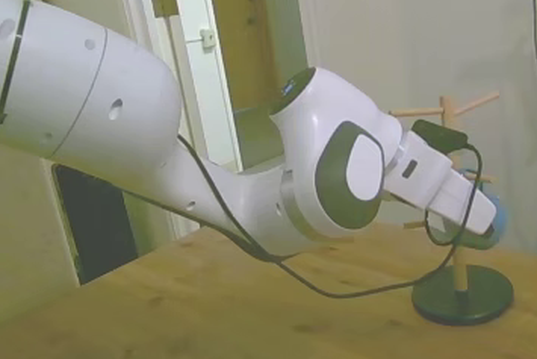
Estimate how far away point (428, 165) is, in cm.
63.6
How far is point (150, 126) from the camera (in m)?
0.466
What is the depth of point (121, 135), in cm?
45.1
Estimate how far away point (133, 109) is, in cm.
45.3
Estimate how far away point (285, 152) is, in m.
0.598
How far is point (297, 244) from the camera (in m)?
0.616
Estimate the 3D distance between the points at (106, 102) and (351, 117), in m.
0.252
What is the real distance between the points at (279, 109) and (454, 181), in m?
0.201
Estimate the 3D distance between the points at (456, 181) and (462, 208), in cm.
3.0
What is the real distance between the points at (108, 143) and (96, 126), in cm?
1.6
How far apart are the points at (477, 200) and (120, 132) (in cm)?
37.2
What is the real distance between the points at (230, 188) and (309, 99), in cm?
13.3
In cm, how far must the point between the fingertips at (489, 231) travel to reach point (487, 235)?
1.2
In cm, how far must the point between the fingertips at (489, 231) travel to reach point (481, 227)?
14.9
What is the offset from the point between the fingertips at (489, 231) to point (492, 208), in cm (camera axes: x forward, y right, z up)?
-13.9, -2.8, 4.8
